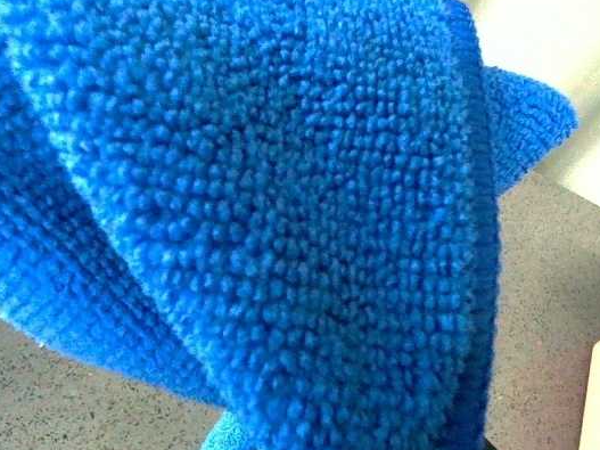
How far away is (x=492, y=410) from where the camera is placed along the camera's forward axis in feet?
1.085

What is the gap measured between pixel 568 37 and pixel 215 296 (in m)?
0.446

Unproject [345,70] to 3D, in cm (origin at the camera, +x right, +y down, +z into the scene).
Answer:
(0.7, -2.4, 6.9)

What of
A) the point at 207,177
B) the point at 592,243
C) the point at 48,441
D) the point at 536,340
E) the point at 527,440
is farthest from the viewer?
the point at 592,243

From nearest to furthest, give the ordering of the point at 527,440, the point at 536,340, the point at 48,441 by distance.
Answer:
the point at 48,441 → the point at 527,440 → the point at 536,340

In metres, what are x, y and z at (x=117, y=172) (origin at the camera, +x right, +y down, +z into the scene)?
(-0.022, -0.006, 0.055)

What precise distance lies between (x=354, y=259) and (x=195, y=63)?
0.113 ft

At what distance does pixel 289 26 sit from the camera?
0.229 feet

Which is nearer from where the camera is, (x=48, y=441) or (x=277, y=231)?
(x=277, y=231)

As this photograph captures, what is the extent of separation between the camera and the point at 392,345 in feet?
0.198

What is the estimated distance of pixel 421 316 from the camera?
0.061 meters

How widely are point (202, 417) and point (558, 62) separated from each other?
423 mm

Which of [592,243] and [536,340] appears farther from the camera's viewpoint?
[592,243]

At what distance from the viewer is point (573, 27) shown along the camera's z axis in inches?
14.96

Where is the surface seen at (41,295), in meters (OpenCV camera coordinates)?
(-0.035, 0.010, 0.061)

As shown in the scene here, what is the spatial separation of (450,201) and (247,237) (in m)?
0.029

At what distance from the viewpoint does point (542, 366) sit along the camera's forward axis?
1.175 ft

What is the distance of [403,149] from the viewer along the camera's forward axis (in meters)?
0.066

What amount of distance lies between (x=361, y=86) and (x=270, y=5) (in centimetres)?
2.0

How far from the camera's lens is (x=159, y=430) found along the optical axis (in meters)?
0.285

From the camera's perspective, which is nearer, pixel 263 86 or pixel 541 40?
pixel 263 86

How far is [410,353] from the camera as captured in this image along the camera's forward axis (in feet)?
0.197

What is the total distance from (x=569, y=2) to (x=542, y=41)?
37 millimetres
